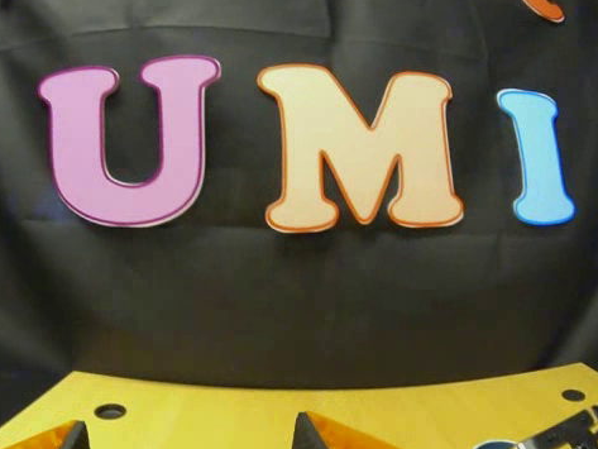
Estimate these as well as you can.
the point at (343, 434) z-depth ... 0.123 m
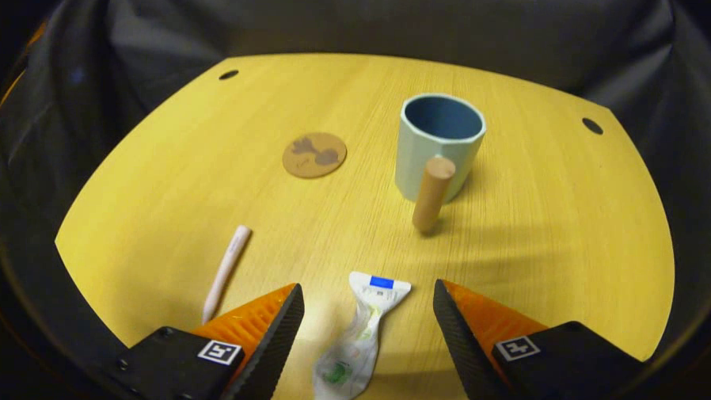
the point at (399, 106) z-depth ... 0.367 m
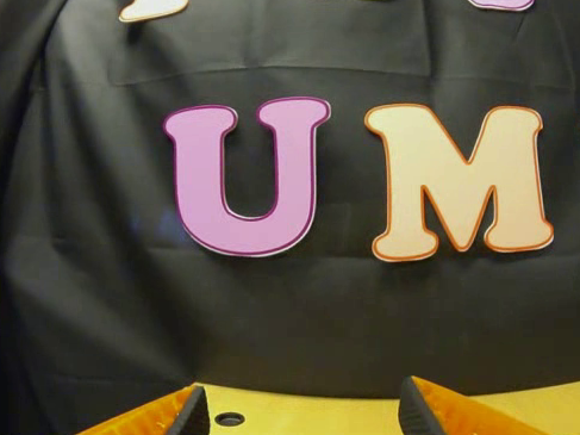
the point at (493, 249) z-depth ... 0.513 m
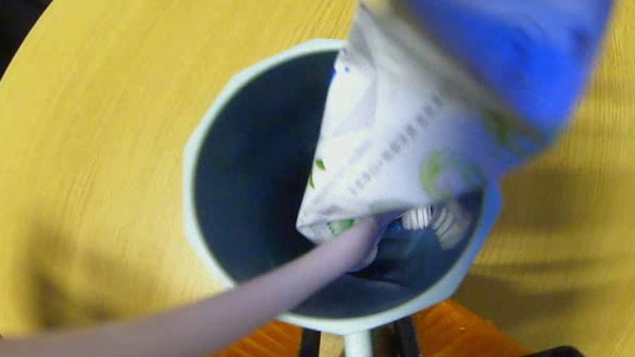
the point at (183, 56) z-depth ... 0.262 m
